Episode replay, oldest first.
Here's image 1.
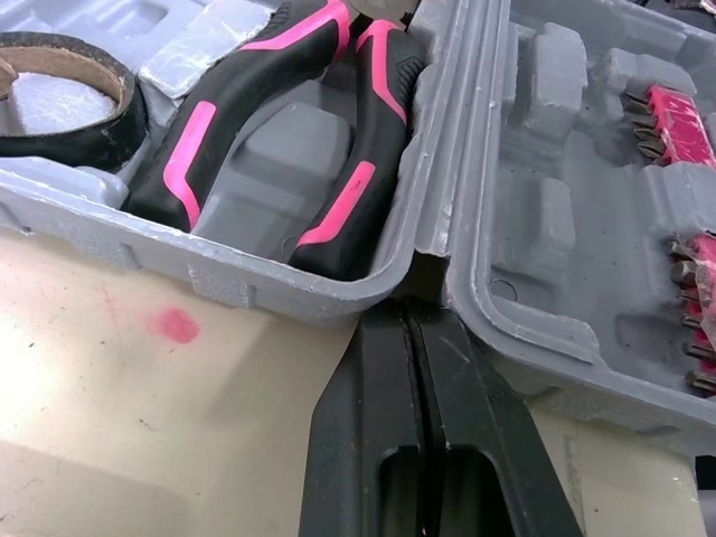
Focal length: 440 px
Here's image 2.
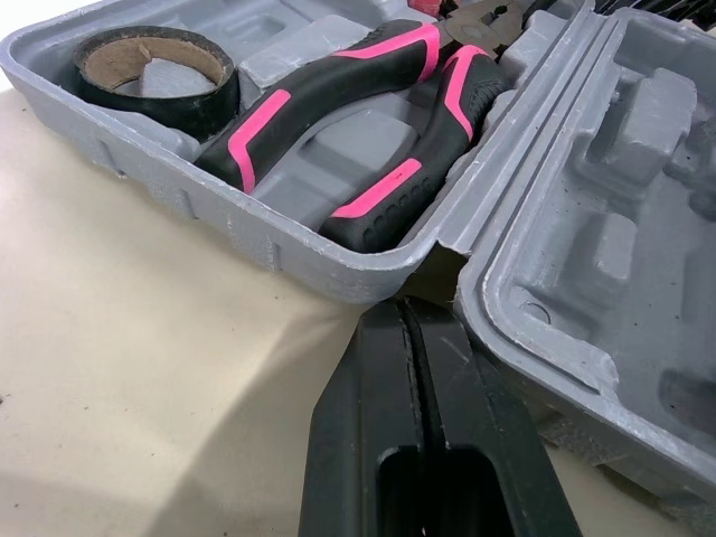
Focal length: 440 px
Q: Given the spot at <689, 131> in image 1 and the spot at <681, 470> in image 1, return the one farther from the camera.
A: The spot at <689, 131> in image 1.
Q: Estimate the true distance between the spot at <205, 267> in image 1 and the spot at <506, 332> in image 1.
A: 5.6 cm.
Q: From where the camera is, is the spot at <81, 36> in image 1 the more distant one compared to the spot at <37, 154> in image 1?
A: Yes.
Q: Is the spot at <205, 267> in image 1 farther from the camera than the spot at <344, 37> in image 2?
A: No.
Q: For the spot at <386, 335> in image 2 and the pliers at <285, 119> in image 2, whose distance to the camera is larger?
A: The pliers at <285, 119> in image 2.
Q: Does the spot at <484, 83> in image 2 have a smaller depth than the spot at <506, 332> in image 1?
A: No.
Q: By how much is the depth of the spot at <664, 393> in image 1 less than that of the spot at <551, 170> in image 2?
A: 2.1 cm.
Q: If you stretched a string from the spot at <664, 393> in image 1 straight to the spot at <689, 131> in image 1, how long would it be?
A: 11.0 cm.
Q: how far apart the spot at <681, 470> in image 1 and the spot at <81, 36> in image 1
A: 18.8 cm.
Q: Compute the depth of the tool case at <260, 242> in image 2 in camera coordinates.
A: 9.0 cm.
